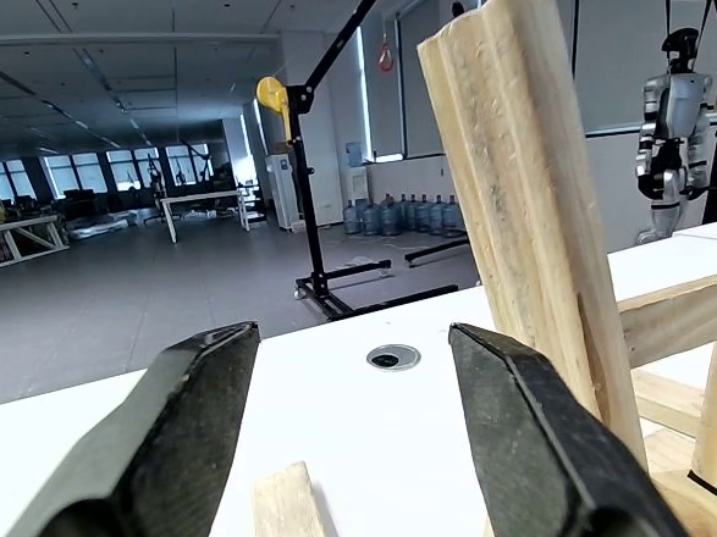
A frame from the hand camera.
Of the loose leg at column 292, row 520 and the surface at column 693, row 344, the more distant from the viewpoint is the loose leg at column 292, row 520.
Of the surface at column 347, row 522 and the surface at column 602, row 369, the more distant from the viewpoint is the surface at column 347, row 522.
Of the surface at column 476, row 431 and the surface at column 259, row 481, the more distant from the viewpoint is the surface at column 259, row 481.
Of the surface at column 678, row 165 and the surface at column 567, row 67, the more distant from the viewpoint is the surface at column 678, row 165.
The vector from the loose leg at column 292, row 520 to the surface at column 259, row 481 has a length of 1.6 inches.
